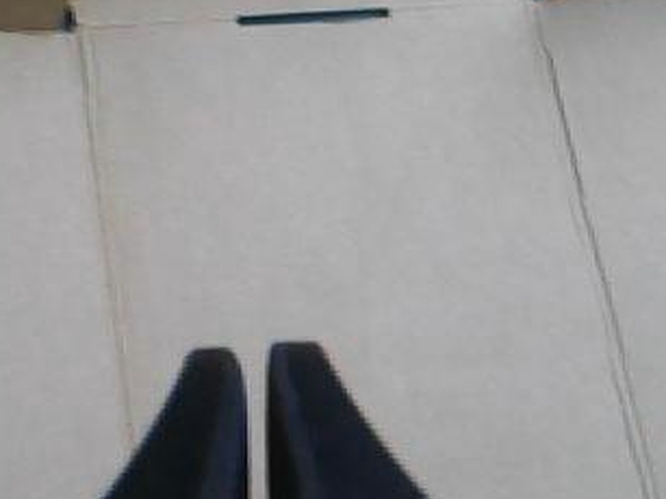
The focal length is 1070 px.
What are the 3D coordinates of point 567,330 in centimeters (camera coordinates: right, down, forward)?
(8.4, 2.9, 40.4)

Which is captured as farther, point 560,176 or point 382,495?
point 560,176

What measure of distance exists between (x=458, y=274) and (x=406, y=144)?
5.1cm

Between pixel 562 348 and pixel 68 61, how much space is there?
0.673 feet

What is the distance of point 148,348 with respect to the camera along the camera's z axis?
359 millimetres

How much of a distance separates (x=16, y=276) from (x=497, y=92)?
0.633 ft

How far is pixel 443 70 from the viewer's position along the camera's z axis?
41.0 centimetres

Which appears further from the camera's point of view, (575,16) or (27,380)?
(575,16)

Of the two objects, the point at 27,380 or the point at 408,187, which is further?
the point at 408,187

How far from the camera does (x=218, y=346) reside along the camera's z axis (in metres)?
0.366

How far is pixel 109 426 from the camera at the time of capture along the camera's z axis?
0.350m

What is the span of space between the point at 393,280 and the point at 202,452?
0.297 m

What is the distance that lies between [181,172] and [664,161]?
19.0 cm

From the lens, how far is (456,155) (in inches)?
15.95

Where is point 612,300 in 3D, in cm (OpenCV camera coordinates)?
(10.3, 1.8, 41.1)

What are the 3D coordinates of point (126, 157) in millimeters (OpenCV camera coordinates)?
(-72, -32, 369)

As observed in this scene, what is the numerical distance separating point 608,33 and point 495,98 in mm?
59

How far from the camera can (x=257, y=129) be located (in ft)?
1.263

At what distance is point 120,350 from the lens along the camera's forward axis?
0.356 m

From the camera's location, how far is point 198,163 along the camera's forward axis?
1.233 feet

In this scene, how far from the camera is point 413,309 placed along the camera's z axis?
0.389m

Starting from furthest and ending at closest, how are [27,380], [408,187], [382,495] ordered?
[408,187]
[27,380]
[382,495]

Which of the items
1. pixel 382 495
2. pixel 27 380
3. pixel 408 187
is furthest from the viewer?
pixel 408 187
